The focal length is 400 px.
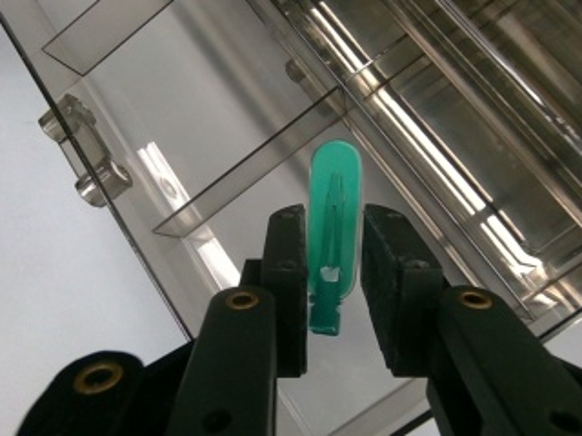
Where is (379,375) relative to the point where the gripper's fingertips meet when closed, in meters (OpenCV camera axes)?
(0.026, 0.062, 0.058)

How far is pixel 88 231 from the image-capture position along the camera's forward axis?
0.205m

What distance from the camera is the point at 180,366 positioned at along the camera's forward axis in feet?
0.227

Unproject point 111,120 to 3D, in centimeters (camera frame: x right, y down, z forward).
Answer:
(-9.6, -5.2, 21.5)

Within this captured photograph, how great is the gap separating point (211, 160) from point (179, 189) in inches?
0.87

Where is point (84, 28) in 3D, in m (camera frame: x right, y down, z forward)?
(-0.065, -0.060, 0.127)

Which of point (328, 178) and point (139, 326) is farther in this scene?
point (139, 326)

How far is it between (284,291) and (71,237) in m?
0.172

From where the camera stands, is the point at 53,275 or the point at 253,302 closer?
the point at 253,302

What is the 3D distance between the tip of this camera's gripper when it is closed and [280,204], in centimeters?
8.2

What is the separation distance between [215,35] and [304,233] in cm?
16.6

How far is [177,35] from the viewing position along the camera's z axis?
0.218 metres

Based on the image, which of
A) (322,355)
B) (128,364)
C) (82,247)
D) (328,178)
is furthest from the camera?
(82,247)

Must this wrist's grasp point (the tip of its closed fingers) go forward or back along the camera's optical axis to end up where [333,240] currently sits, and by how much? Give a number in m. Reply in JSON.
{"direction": "back", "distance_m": 0.021}

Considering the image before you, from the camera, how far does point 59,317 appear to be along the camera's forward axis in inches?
7.88

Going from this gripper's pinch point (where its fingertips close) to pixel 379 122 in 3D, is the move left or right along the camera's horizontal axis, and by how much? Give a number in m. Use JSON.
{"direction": "right", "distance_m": 0.029}

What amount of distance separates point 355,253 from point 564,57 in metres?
0.162

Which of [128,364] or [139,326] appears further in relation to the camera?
[139,326]

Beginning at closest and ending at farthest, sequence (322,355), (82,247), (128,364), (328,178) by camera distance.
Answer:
(128,364) < (328,178) < (322,355) < (82,247)

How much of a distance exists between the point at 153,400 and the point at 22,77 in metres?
0.240

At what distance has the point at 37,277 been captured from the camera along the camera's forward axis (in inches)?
8.11

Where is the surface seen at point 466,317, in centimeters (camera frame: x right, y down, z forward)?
(3.0, 1.7, 6.6)

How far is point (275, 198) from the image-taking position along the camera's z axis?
192mm

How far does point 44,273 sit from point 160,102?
0.107 metres

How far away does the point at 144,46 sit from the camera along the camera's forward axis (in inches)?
8.66

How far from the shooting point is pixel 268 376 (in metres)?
0.055

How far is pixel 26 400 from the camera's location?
0.195 metres
